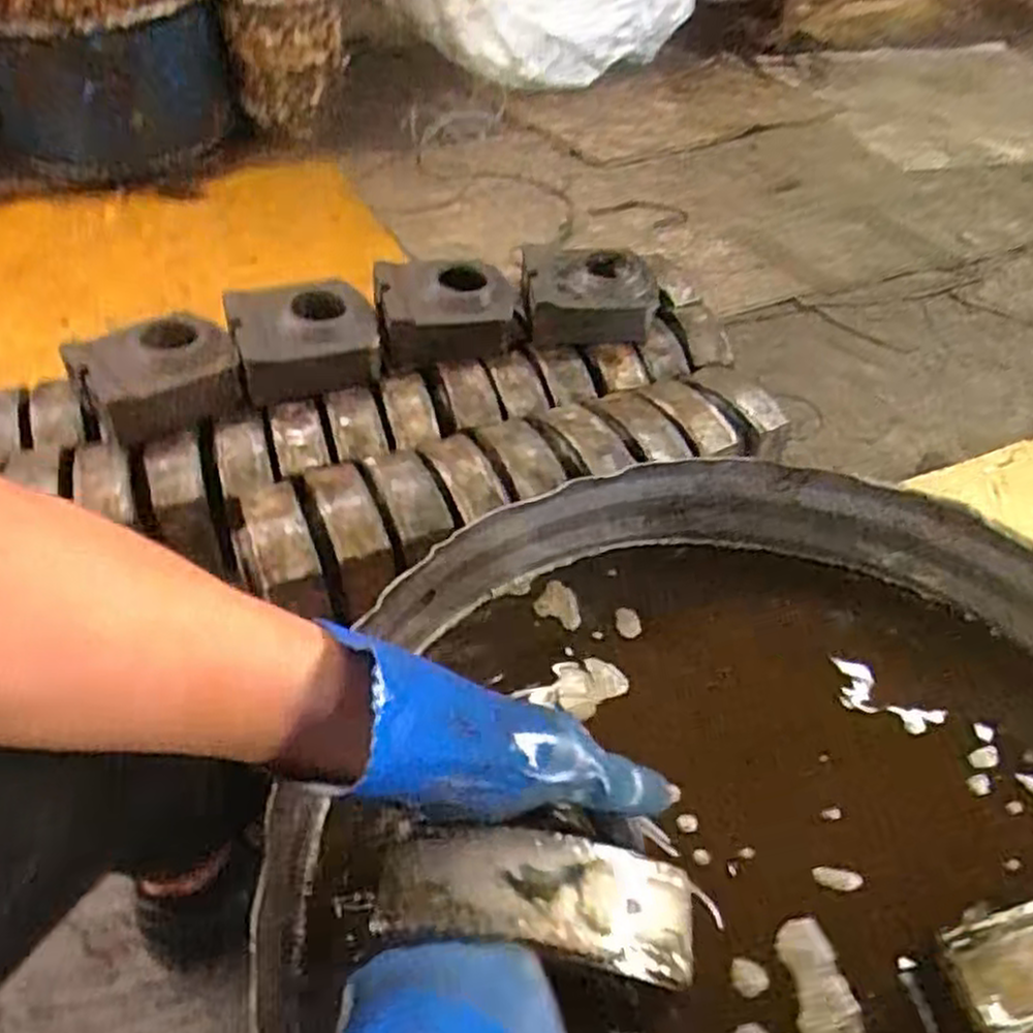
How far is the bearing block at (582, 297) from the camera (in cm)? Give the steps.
Opposite edges: (522, 293), (658, 293)
Real size ≈ 19.6 cm
Size in pixels = 658 - 522 = 136 px
Focal length ≈ 820 px
Distance = focal length × real size / size in pixels = 820 × 19.6 / 136 = 118.2 cm
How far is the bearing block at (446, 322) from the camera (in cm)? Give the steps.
Opposite edges: (377, 313), (516, 313)
Real size ≈ 19.7 cm
Size in pixels = 516 - 377 = 139 px
Distance = focal length × real size / size in pixels = 820 × 19.7 / 139 = 116.2 cm
